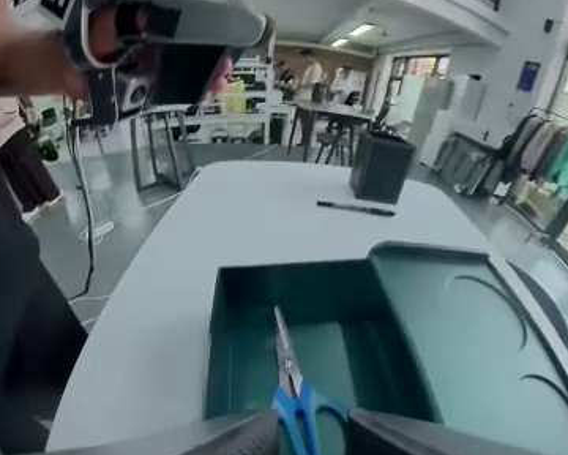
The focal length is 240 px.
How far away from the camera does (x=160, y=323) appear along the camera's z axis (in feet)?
0.682

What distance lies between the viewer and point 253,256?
0.972 ft

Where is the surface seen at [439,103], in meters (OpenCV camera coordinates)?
(2.663, -2.378, 3.743)

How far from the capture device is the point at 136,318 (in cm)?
21.1

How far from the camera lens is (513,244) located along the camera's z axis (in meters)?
2.045

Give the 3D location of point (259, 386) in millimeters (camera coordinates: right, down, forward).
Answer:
(-22, 125, 163)

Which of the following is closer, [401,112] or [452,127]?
[452,127]

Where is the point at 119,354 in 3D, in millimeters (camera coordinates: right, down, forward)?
(-155, 105, 176)

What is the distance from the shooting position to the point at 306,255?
30.3 centimetres

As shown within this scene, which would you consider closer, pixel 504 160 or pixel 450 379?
pixel 450 379

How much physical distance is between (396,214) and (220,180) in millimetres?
350

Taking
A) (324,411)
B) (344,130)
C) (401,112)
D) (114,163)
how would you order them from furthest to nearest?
1. (401,112)
2. (114,163)
3. (344,130)
4. (324,411)

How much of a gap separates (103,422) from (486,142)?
4.643 m

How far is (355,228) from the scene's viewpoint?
36.4 centimetres

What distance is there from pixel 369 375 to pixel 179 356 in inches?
6.65

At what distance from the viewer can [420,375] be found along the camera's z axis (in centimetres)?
11.4

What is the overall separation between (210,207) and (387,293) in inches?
12.50

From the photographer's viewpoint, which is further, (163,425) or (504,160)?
(504,160)

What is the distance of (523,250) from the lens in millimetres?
1979

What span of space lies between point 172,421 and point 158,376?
1.63 inches

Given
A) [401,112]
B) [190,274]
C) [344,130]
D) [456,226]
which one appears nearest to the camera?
[190,274]

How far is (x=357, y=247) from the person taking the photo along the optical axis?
32.4 centimetres

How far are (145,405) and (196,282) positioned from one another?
0.138 metres
